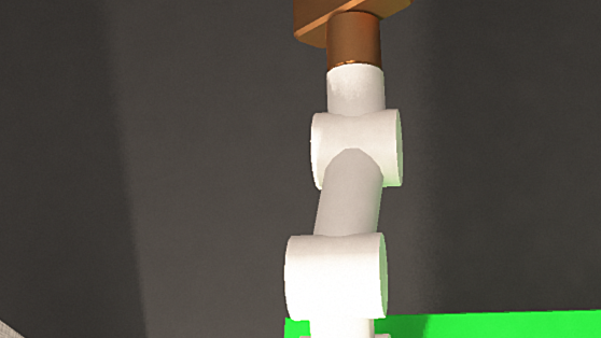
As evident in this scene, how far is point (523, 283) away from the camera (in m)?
1.654

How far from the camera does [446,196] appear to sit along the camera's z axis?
175.0cm

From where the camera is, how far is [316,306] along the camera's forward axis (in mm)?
775

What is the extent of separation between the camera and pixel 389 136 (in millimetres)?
846

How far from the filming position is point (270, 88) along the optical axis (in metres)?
1.914

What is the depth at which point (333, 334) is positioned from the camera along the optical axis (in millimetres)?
784

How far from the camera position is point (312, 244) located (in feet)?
2.571

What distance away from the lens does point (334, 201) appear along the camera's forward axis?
2.682 ft

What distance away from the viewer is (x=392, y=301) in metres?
1.681
